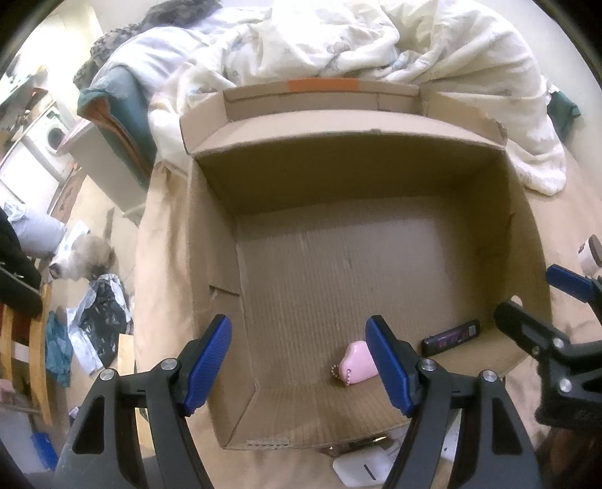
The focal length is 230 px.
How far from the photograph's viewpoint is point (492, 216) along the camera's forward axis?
18.3 cm

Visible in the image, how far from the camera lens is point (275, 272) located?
0.720 ft

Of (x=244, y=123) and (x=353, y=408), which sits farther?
(x=244, y=123)

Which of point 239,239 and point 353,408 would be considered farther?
point 239,239

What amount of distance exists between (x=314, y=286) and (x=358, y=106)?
251 millimetres

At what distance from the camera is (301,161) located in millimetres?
158

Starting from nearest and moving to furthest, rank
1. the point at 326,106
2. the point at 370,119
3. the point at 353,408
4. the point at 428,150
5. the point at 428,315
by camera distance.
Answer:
the point at 353,408
the point at 428,150
the point at 370,119
the point at 428,315
the point at 326,106

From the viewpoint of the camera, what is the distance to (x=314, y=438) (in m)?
0.100

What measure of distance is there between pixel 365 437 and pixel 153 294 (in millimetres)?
267

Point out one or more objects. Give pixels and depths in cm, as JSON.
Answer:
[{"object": "cardboard box", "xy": [211, 233], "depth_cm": 15.3}]

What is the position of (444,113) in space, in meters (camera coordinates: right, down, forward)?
(0.194, -0.189, 0.220)

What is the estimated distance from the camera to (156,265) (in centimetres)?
26.1

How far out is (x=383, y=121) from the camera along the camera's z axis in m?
0.166

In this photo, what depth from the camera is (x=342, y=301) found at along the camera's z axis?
0.212 metres

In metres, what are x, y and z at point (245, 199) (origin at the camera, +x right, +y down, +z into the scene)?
(-0.047, -0.049, 0.197)

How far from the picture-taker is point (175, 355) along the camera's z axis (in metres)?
0.208

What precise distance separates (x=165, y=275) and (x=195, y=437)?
19.2 centimetres

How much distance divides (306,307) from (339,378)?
0.247ft
